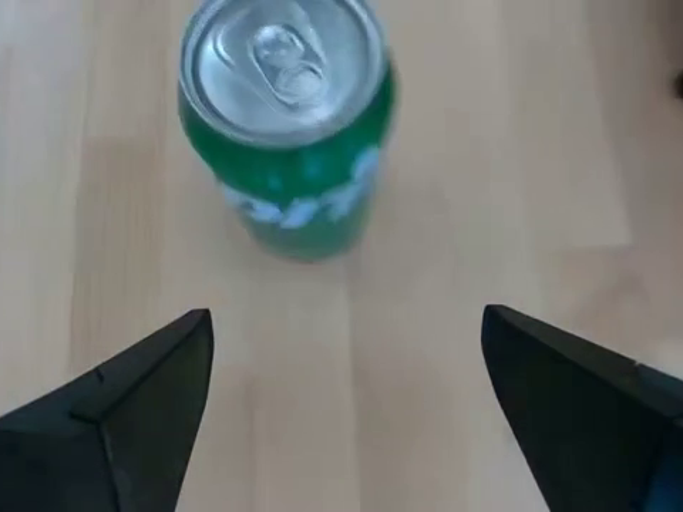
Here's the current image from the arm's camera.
The point at <195, 305> or the can located at <288, 121>, which one's closer? Format: JSON
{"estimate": "can located at <288, 121>"}
Where along the depth axis is the point at <229, 427>, counting from the camera (mm)? Format: JSON
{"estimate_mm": 213}
Find the depth of the point at <286, 296>. In mm, please. Format: JSON
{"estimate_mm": 228}
What is the depth value of the point at <143, 315> (mm)? Format: JSON
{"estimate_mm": 223}
How far is the point at <9, 329> from where the picture was taken (mm)? Format: JSON
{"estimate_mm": 219}
So how far away from us is the point at <302, 34> in this picture (mm)? Format: JSON
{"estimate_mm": 125}
Find out if the point at <552, 393> is farther than 50 mm from the camera
Format: JSON
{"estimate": true}
